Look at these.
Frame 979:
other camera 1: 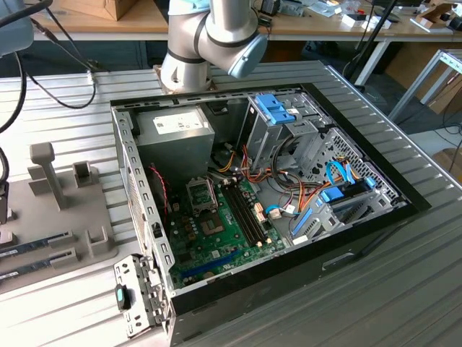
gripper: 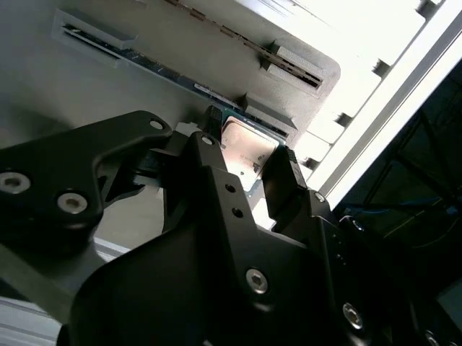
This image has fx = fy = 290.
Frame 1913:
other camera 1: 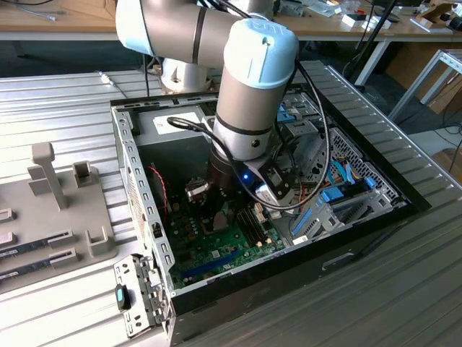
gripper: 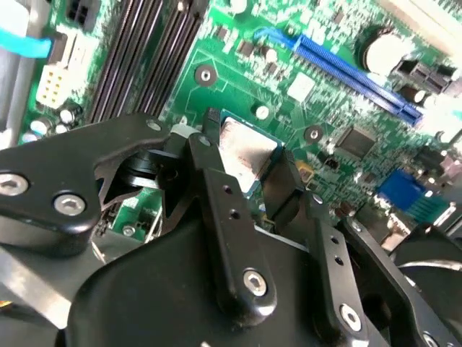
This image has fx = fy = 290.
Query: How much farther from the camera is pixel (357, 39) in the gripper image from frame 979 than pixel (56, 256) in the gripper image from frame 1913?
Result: 11.8cm.
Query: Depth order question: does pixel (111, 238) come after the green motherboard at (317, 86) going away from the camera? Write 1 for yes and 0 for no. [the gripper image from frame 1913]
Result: 1
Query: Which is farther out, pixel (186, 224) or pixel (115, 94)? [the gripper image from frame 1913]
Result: Pixel (115, 94).
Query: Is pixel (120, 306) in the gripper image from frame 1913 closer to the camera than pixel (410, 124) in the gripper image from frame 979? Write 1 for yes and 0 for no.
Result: 1
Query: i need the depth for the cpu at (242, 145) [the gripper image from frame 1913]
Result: Approx. 14.9cm.
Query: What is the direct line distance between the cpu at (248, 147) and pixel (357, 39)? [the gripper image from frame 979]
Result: Approx. 10.4cm.
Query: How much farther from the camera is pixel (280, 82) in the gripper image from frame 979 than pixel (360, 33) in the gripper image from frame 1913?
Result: 3.1cm.
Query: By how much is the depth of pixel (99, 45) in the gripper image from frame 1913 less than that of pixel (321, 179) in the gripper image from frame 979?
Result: 8.1cm.
